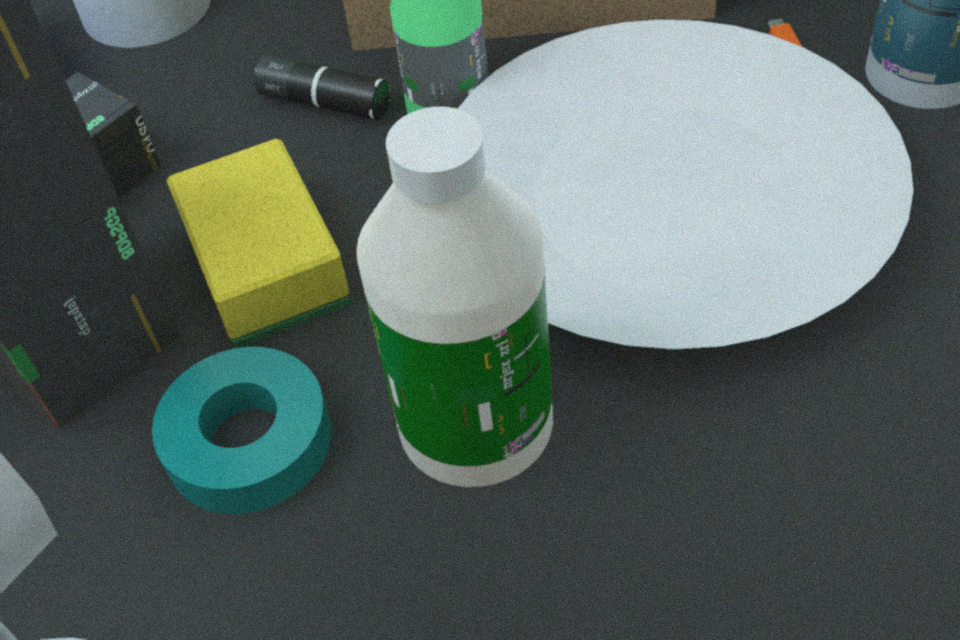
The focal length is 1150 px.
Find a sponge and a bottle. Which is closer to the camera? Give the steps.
Sponge: at (260, 242), depth ≈ 50.1 cm
Bottle: at (458, 305), depth ≈ 37.1 cm
Compare the depths: 37.1 < 50.1
Closer: bottle
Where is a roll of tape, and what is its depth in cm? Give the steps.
Position in the image: (256, 463)
Edge pixels: (165, 469), (320, 391)
Size in pixels = √((320 − 165)² + (469 − 391)²) = 174 px
Physical size ≈ 6.7 cm
Depth = focal length × physical size ÷ size in pixels = 1150 × 6.7 ÷ 174 = 44.3 cm
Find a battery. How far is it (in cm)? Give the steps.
Position in the image: (322, 87)
Edge pixels: (255, 72), (388, 101)
Size in pixels = √((388 − 255)² + (101 − 72)²) = 136 px
Physical size ≈ 7.3 cm
Depth = focal length × physical size ÷ size in pixels = 1150 × 7.3 ÷ 136 = 61.7 cm
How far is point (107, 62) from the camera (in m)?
0.650
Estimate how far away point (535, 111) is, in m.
0.577
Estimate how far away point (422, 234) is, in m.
0.365
